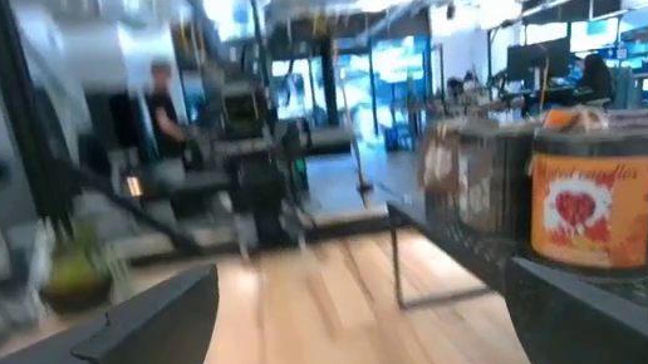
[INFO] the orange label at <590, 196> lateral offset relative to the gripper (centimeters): 14.4 to the right
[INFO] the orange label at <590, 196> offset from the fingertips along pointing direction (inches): 5.1
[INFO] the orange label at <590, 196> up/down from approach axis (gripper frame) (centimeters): 2.2 down
